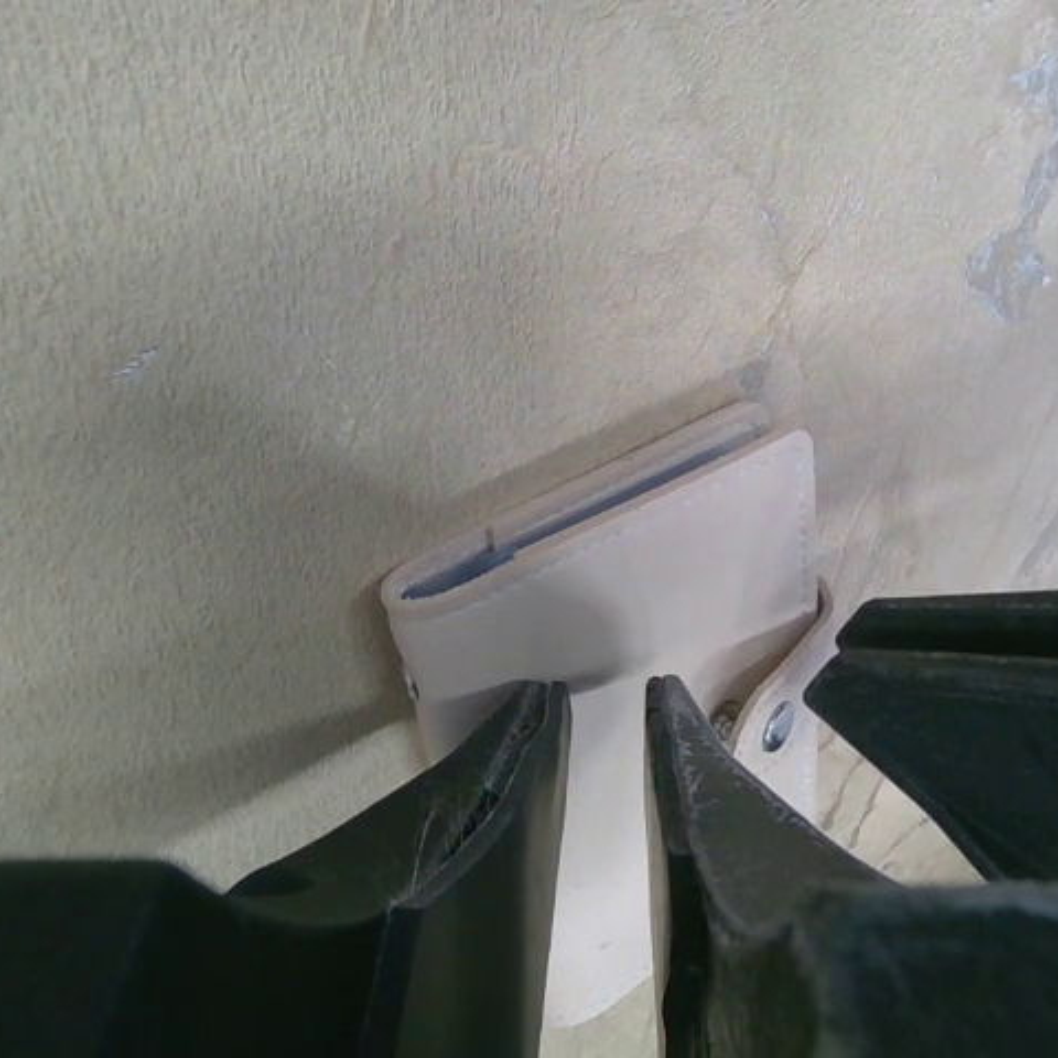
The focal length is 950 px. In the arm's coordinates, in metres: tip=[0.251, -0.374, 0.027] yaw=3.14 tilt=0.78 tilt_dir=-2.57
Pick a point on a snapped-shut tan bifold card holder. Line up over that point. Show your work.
Snapped-shut tan bifold card holder: at (633, 583)
Where the gripper would land: (576, 679)
Gap right in the image: about 0.011 m
Gap up in the image: about 0.014 m
Image right, in the arm's axes = (cos(yaw), sin(yaw)) = (cos(3.14), sin(3.14)) = (-1.000, 0.002)
Image up, in the arm's axes = (-sin(yaw), cos(yaw)) = (-0.002, -1.000)
Move = gap right * image right + gap up * image up = 0.011 * (-1.000, 0.002) + 0.014 * (-0.002, -1.000) = (-0.011, -0.014) m
Goal = tip + move = (0.251, -0.374) + (-0.011, -0.014) = (0.240, -0.388) m
Distance to move = sqrt((-0.011)^2 + (-0.014)^2) = 0.018 m
Lined up before the move (within 0.02 m)? 0.018 < 0.02, so yes
